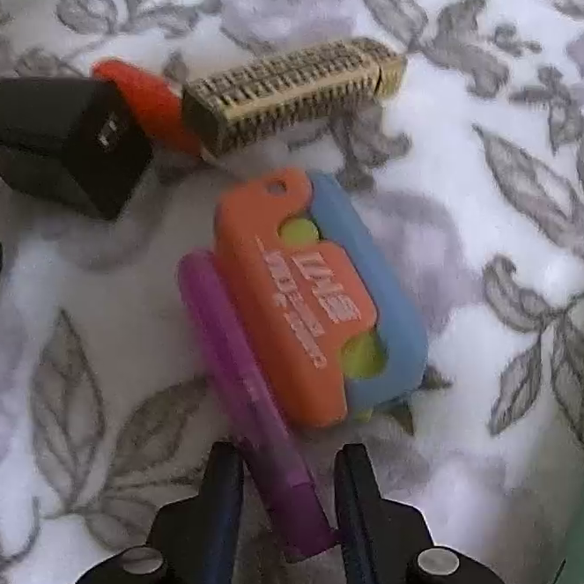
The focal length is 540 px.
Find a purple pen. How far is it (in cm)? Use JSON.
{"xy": [250, 390], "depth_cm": 13.1}
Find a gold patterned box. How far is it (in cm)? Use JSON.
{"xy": [295, 91], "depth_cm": 14.9}
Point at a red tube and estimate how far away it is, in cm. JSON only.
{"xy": [144, 95], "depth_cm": 16.0}
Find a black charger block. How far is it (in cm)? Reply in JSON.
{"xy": [62, 145], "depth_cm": 13.6}
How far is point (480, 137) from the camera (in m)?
0.171
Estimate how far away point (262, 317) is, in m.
0.133
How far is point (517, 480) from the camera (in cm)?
13.2
